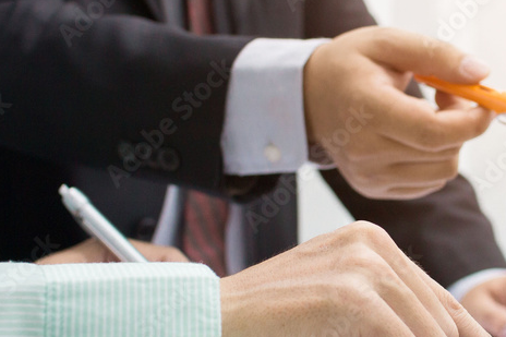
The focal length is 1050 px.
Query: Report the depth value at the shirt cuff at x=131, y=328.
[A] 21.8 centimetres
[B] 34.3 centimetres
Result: B
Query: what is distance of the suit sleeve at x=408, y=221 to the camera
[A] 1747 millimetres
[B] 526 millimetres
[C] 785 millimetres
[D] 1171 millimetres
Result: C
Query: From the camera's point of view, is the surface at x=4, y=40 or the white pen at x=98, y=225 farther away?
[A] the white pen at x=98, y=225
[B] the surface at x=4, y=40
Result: B
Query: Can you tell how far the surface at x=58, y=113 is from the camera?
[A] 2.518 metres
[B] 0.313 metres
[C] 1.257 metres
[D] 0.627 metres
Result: D
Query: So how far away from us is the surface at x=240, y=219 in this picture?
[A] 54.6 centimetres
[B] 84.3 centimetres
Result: B
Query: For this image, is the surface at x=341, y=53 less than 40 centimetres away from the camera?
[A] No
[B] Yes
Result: A
